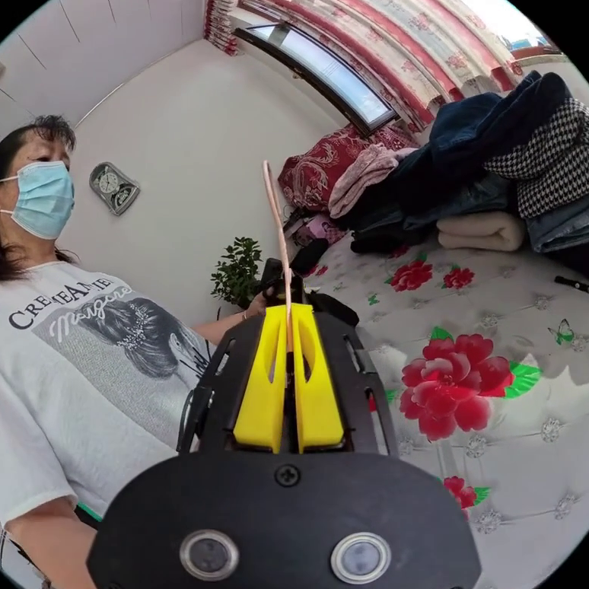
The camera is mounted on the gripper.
Input: What's the camera depth reading for the potted plant near (x=237, y=269)?
Output: Approximately 1.34 m
Input: Next: point (x=95, y=249) or point (x=446, y=427), which is closer to the camera?
Output: Point (x=446, y=427)
Input: closest to cam between point (x=291, y=186) and point (x=426, y=339)?
Output: Point (x=426, y=339)
Input: What's the camera's distance to point (x=405, y=142)?
Output: Approximately 1.44 m
Input: Tell me the distance between the camera and point (x=319, y=252).
Output: Approximately 1.47 m
Input: What's the range from the camera to point (x=116, y=184)?
Output: Approximately 1.32 m
